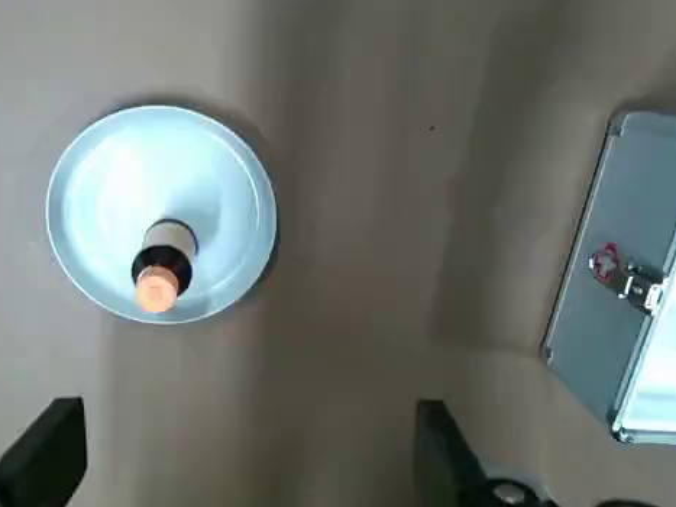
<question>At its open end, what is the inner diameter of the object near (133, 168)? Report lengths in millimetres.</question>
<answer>171</answer>
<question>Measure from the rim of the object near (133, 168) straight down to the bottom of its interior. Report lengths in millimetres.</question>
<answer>13</answer>
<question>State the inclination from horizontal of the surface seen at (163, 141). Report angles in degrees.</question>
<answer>5</answer>
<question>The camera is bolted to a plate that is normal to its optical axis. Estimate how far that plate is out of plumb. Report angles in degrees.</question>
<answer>67</answer>
